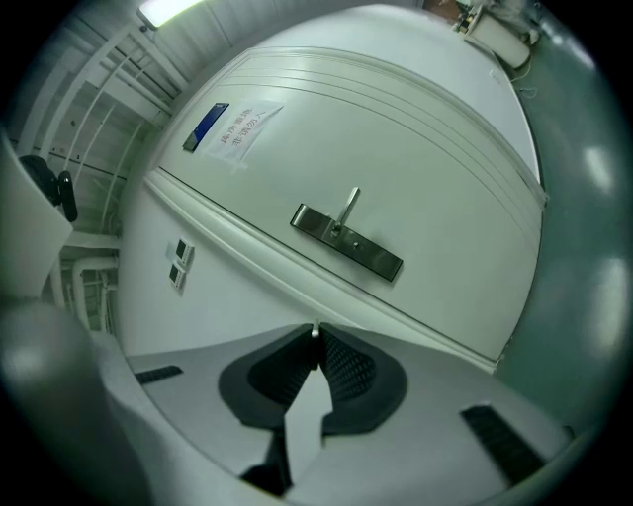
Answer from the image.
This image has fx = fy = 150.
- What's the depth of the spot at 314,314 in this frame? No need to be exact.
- It's about 409 mm away.
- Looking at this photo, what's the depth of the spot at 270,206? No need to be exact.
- I'd estimate 426 mm.
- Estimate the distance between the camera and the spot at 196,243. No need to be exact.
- It's roughly 456 mm from the lens.
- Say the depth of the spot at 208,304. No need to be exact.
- Estimated at 449 mm.
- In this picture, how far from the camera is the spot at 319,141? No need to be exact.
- Estimated at 415 mm.
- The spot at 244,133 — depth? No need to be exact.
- Depth: 442 mm.
